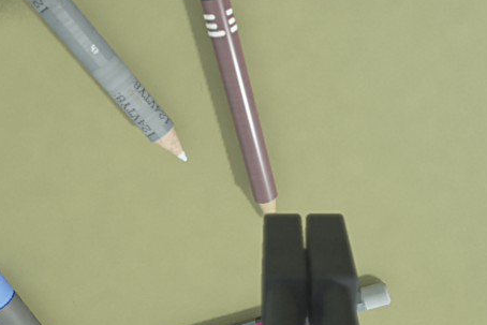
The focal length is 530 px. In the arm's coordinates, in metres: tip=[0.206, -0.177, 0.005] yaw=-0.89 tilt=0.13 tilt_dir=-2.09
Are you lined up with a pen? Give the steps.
Pen: at (235, 80)
Spot straight below the gripper: (280, 87)
Gap right in the picture ≈ -0.016 m
Gap up in the picture ≈ 0.007 m
Picture right, in the arm's axes = (cos(yaw), sin(yaw)) = (cos(-0.89), sin(-0.89)) = (0.629, -0.777)
Picture up, in the arm's axes = (-sin(yaw), cos(yaw)) = (0.777, 0.629)
Move = gap right × picture right + gap up × picture up = -0.016 × (0.629, -0.777) + 0.007 × (0.777, 0.629) = (-0.005, 0.017) m
Goal = tip + move = (0.206, -0.177) + (-0.005, 0.017) = (0.201, -0.160) m
Length of the move = √((-0.005)² + 0.017²) = 0.018 m
Lined up (within 0.02 m)? 0.018 < 0.02, so yes
